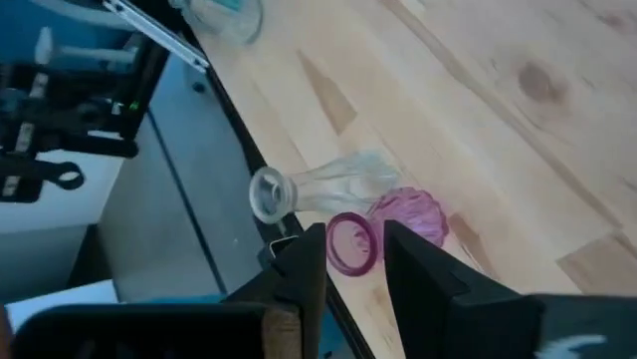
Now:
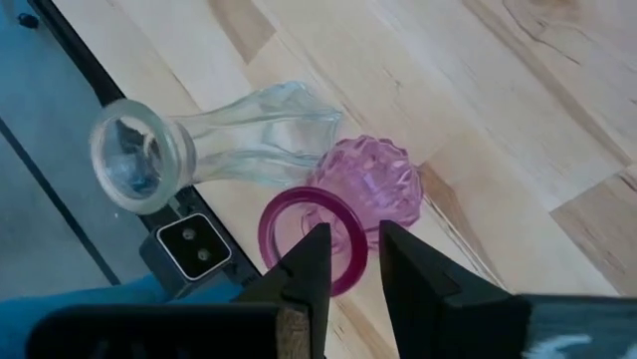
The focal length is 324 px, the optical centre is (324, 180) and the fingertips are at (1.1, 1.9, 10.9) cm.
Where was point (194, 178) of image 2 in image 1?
[295, 208]
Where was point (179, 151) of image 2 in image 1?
[289, 192]
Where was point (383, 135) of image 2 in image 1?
[424, 189]
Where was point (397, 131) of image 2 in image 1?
[437, 188]
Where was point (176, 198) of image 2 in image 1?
[282, 221]
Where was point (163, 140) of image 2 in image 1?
[282, 187]
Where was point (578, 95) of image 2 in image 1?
[574, 170]
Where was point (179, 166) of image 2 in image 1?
[288, 201]
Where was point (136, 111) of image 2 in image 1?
[271, 172]
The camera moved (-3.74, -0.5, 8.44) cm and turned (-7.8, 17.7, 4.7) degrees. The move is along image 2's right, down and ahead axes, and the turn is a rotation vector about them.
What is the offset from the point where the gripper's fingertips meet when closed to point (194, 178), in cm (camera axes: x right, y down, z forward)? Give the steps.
Same point in image 1: (295, 208)
Lens distortion: small
Without the rotation = (295, 208) rotated by (7.8, -17.7, -4.7) degrees = (189, 171)
Parallax in y = 171 - 178 = -7 px, too small to triangulate
Estimated depth: about 11.6 cm
Right of the camera = (x - centre x) * depth / focal length = (194 - 324) * 11.6 / 324 = -4.7 cm
Down from the camera = (y - centre y) * depth / focal length = (178 - 180) * 11.6 / 324 = -0.1 cm
From the fingertips = (right, down, depth) - fingertips = (-4.7, -0.1, 11.6) - (1.1, 1.9, 10.9) = (-5.8, -2.0, 0.7) cm
Between the fingers? no
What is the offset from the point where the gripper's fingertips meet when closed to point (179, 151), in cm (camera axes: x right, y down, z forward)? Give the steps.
Same point in image 1: (289, 192)
Lens distortion: small
Without the rotation = (289, 192) rotated by (7.8, -17.7, -4.7) degrees = (180, 154)
Parallax in y = 154 - 151 = 3 px, too small to triangulate
Estimated depth: about 10.4 cm
Right of the camera = (x - centre x) * depth / focal length = (179 - 324) * 10.4 / 324 = -4.7 cm
Down from the camera = (y - centre y) * depth / focal length = (151 - 180) * 10.4 / 324 = -0.9 cm
From the fingertips = (right, down, depth) - fingertips = (-4.7, -0.9, 10.4) - (1.1, 1.9, 10.9) = (-5.8, -2.8, -0.5) cm
Between the fingers? no
